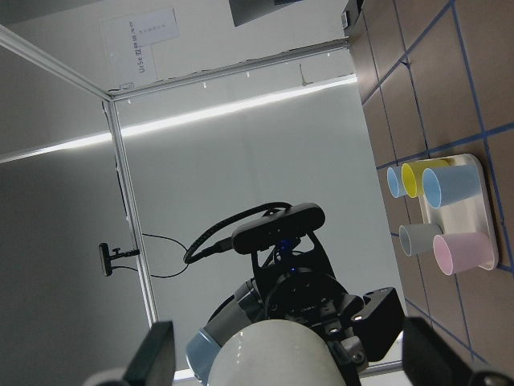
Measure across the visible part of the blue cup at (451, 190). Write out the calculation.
Physical size ≈ 6.5 cm
Opposite edges: (450, 167), (453, 203)
Size in pixels = √((453 − 450)² + (203 − 167)²) = 36 px
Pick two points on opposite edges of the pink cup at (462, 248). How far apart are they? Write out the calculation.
Physical size ≈ 6.4 cm
Opposite edges: (459, 234), (468, 269)
Size in pixels = √((468 − 459)² + (269 − 234)²) = 36 px
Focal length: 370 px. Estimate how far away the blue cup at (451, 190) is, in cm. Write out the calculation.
Distance from the camera = focal length × physical size ÷ size in pixels = 370 × 6.5 ÷ 36 = 66.8 cm
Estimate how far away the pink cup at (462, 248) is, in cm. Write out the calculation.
Distance from the camera = focal length × physical size ÷ size in pixels = 370 × 6.4 ÷ 36 = 65.8 cm
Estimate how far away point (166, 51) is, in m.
2.692
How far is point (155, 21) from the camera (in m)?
2.698
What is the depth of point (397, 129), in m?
1.043
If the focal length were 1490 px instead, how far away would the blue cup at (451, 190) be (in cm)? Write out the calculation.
Distance from the camera = focal length × physical size ÷ size in pixels = 1490 × 6.5 ÷ 36 = 269.0 cm
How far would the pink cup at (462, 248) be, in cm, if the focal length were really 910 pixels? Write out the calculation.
Distance from the camera = focal length × physical size ÷ size in pixels = 910 × 6.4 ÷ 36 = 161.8 cm
